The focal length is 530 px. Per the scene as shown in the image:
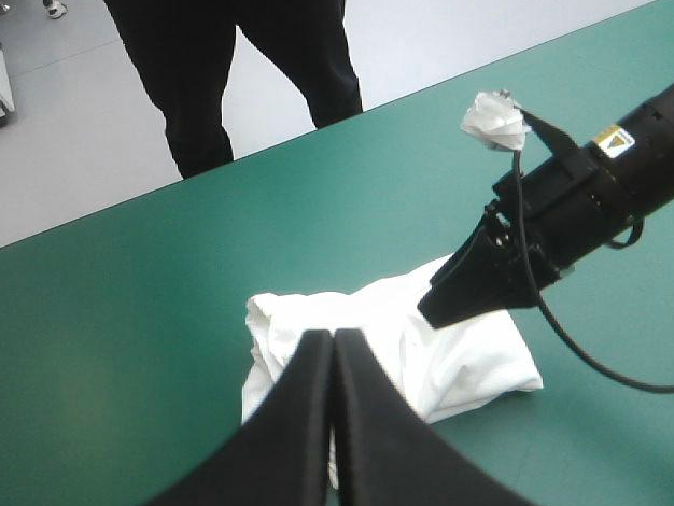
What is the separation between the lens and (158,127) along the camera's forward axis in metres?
1.93

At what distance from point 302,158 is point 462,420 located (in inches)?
14.29

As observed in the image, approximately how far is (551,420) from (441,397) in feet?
0.31

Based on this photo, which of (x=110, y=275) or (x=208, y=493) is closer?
(x=208, y=493)

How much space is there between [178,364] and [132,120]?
1.67m

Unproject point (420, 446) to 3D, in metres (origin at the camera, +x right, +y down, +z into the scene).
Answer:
(0.011, 0.026, 0.075)

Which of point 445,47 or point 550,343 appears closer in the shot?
point 550,343

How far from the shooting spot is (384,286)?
557mm

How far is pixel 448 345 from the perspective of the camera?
51.8 cm

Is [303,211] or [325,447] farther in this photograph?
[303,211]

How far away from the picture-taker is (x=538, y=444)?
0.47 meters

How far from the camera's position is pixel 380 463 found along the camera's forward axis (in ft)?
0.23

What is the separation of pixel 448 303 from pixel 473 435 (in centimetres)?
16.3

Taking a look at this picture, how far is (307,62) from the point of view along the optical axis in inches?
40.01

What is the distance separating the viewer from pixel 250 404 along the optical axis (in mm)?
511

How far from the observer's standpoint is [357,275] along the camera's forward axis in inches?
22.59

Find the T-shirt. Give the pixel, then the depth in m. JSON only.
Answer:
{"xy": [417, 355], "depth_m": 0.516}

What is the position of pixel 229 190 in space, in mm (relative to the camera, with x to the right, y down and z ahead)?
(-133, -79, 659)
